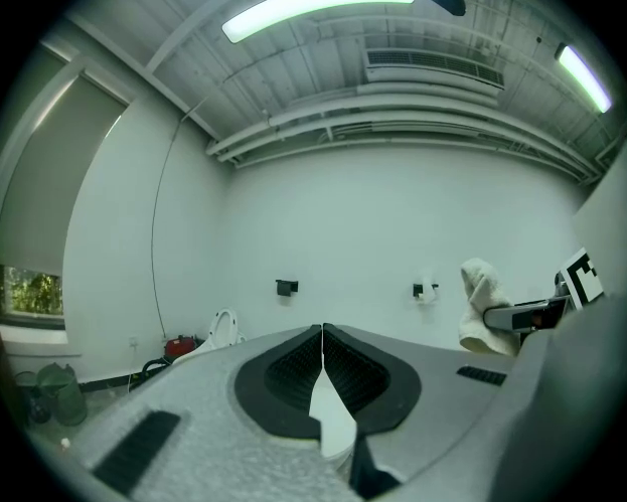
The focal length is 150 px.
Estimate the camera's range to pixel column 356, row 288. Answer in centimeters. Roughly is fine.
~116 cm.
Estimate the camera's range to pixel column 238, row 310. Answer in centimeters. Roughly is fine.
~146 cm.
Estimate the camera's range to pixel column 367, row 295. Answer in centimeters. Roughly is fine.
~113 cm.
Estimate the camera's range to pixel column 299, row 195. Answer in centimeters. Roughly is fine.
~145 cm.
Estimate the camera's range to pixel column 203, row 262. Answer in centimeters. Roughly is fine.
~152 cm.
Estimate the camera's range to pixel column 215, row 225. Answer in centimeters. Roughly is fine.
~168 cm.
